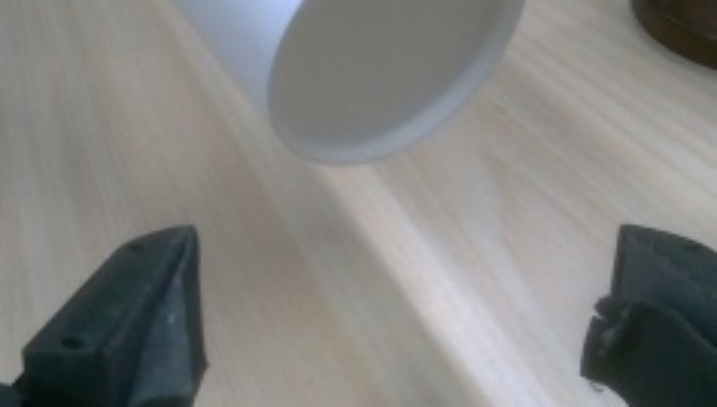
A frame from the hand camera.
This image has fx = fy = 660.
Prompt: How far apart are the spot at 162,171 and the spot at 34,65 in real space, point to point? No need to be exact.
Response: Approximately 115 millimetres.

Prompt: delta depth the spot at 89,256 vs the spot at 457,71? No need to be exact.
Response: Approximately 80 millimetres.

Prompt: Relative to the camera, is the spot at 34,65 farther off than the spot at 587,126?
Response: Yes.

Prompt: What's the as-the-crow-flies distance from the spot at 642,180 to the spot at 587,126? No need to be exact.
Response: Approximately 29 millimetres.

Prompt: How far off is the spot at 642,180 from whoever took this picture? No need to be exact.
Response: Approximately 200 millimetres.

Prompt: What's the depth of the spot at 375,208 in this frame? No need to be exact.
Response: Approximately 208 millimetres.

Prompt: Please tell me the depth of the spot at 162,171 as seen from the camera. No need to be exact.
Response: Approximately 234 millimetres.

